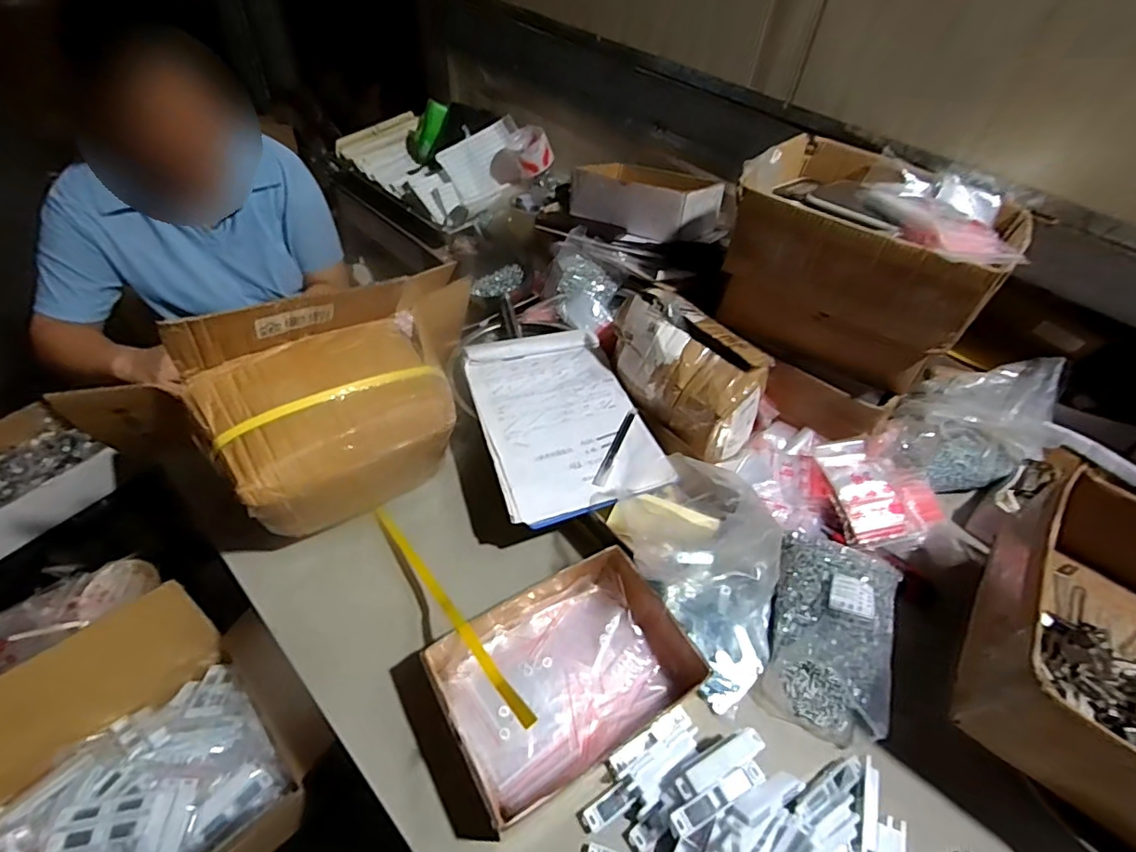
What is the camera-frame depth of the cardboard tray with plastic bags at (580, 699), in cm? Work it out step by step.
Opposite edges: (457, 747), (667, 609)
Real size across the line of sight ~ 26.9 cm
Apparent size = sqrt((667 - 457)**2 + (747 - 609)**2) = 251 px
Focal length ~ 540 px
Distance = focal length * real size / apparent size = 540 * 26.9 / 251 = 57.9 cm
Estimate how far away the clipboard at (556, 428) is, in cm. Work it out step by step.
Opposite edges: (534, 336), (593, 511)
Real size across the line of sight ~ 25.9 cm
Apparent size = sqrt((593 - 534)**2 + (511 - 336)**2) = 185 px
Distance = focal length * real size / apparent size = 540 * 25.9 / 185 = 75.6 cm
